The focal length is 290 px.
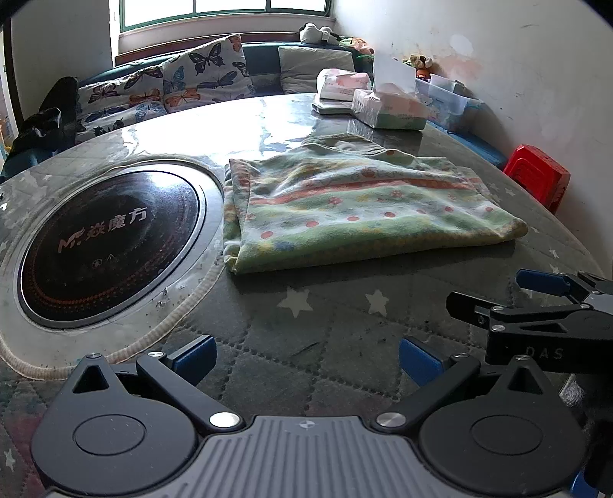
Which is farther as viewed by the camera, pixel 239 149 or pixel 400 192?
pixel 239 149

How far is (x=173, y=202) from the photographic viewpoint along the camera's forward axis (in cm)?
27.4

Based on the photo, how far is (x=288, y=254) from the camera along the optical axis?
0.202 m

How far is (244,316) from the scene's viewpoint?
18.9 centimetres

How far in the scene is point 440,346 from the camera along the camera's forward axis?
0.184 metres

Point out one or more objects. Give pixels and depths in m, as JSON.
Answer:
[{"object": "black round cooktop", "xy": [107, 238], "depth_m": 0.234}, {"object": "round quilted table", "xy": [326, 336], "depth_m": 0.184}, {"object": "green patterned cloth", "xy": [356, 203], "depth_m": 0.246}]

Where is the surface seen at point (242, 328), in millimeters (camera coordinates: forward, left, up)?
(183, 44, -39)

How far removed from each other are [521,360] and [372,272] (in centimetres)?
15.3

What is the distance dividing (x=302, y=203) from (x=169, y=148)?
10.22 inches

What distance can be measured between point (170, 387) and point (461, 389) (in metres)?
0.089

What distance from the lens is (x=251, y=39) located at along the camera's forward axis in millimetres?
1742

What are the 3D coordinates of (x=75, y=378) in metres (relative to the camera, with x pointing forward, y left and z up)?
(0.066, 0.079, -0.037)

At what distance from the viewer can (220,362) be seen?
165mm

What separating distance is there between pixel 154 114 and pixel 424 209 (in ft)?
5.525

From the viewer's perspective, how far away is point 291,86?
1688mm

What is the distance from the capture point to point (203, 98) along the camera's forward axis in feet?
4.849

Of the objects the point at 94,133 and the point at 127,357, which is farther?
the point at 94,133

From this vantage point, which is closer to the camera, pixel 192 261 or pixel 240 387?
pixel 240 387
